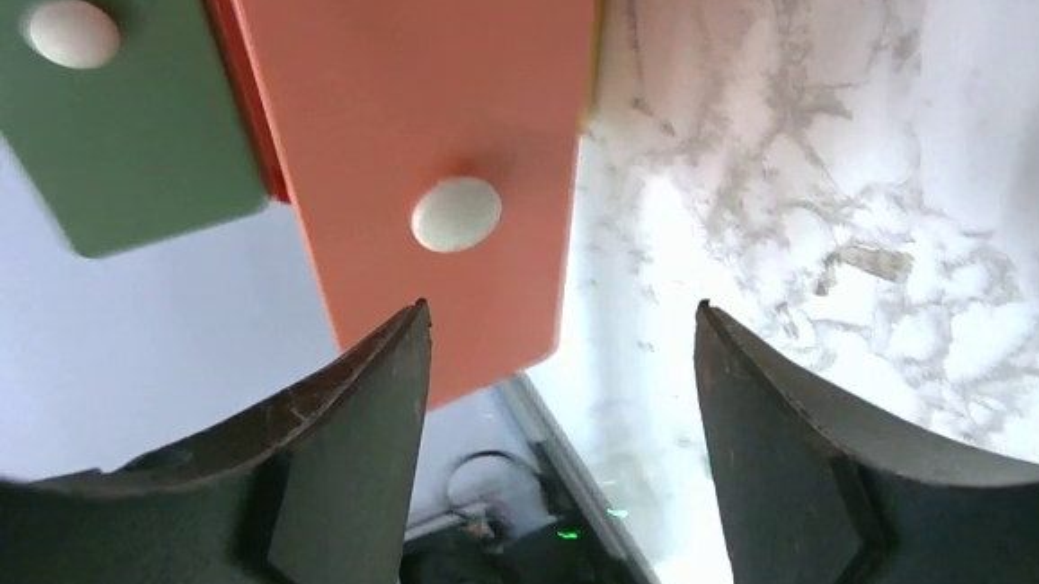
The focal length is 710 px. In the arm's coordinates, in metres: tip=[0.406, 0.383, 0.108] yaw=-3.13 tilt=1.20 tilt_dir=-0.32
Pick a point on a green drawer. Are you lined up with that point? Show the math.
Green drawer: at (133, 150)
Spot straight below the gripper: (902, 228)
Error right in the picture ~ -0.153 m
Error up in the picture ~ -0.008 m (measured parallel to the ground, though from here the point appears above the landing spot)
Picture right, in the arm's axes = (cos(yaw), sin(yaw)) = (cos(-3.13), sin(-3.13)) = (-1.000, -0.012)
Picture up, in the arm's axes = (-sin(yaw), cos(yaw)) = (0.012, -1.000)
Move = error right * picture right + error up * picture up = -0.153 * (-1.000, -0.012) + (-0.008) * (0.012, -1.000) = (0.153, 0.010) m
Goal = tip + move = (0.406, 0.383) + (0.153, 0.010) = (0.559, 0.393) m
Length of the move = sqrt(0.153**2 + 0.010**2) = 0.153 m
Lined up (within 0.02 m)? 0.153 >= 0.02, so no
